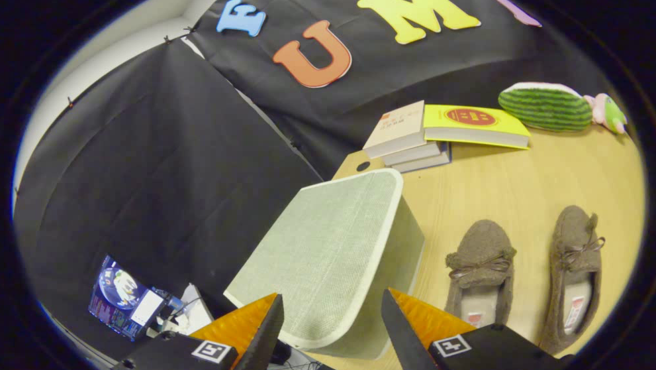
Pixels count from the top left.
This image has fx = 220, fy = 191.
Input: Check: the table located at column 494, row 178 nearer than 780 mm to camera?
Output: yep
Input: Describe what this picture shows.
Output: A gripper reaches towards a pale green box at the edge of a wooden table that also holds a pair of brown shoes, some books and a green striped soft-looking object, with colourful letters on black cloth behind.
Input: Seen from the camera, which is farther off, the storage box located at column 328, row 250 or pixel column 493, row 182?
Output: pixel column 493, row 182
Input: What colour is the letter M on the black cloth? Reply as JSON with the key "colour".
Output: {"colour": "yellow"}
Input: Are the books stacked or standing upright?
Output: Stacked flat
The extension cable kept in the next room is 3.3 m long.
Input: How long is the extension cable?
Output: The extension cable is 3.3 m long.
